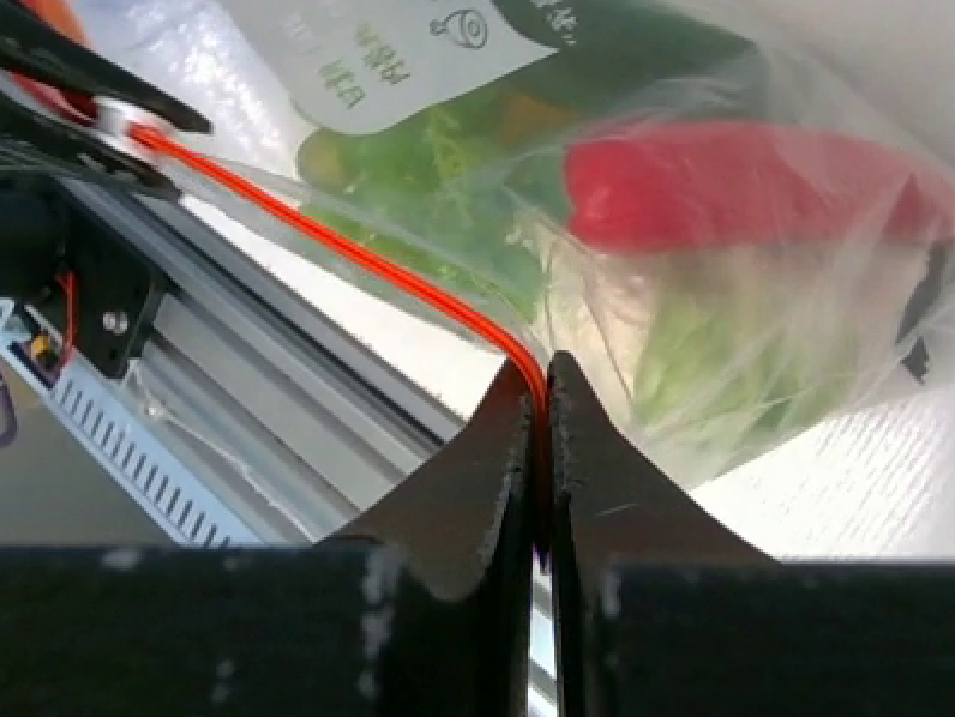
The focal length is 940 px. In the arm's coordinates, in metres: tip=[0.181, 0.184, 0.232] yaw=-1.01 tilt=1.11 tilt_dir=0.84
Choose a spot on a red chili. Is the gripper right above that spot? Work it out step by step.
Red chili: pixel (737, 157)
Spot straight below the gripper: (843, 440)
Offset right in the image ≈ 0.003 m
Offset up in the image ≈ 0.071 m
Image right, in the arm's axes = (cos(yaw), sin(yaw)) = (cos(-1.01), sin(-1.01)) = (0.532, -0.847)
Image up, in the arm's axes = (-sin(yaw), cos(yaw)) = (0.847, 0.532)
Move = offset right * image right + offset up * image up = 0.003 * (0.532, -0.847) + 0.071 * (0.847, 0.532) = (0.062, 0.035) m
Goal = tip + move = (0.181, 0.184) + (0.062, 0.035) = (0.243, 0.219) m
Distance to move = sqrt(0.062^2 + 0.035^2) = 0.071 m
Lined up (within 0.02 m)? 0.071 >= 0.02, so no
